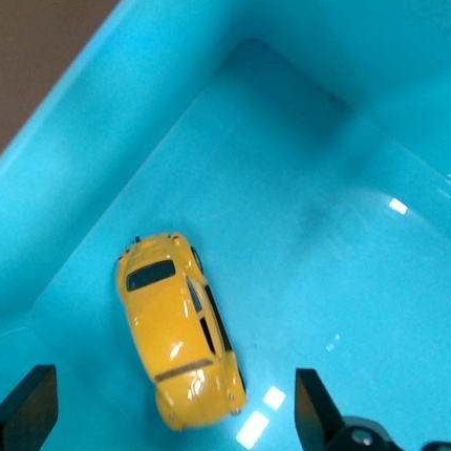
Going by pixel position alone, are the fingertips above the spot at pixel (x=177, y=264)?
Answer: No.
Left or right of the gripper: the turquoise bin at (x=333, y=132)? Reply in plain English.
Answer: Relative to the end effector, the turquoise bin at (x=333, y=132) falls on the right.
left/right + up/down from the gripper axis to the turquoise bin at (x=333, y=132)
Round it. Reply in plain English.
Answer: To center the turquoise bin at (x=333, y=132) on the tool axis, the gripper moves 8 centimeters to the right and 11 centimeters up.
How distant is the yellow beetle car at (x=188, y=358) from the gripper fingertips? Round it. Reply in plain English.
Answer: The separation between the fingertips and the yellow beetle car at (x=188, y=358) measures 4 centimeters.
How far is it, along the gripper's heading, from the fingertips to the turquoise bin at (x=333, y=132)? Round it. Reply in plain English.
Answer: To be level with the turquoise bin at (x=333, y=132), the gripper must still advance 8 centimeters.
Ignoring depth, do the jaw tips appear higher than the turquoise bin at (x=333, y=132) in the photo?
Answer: No.
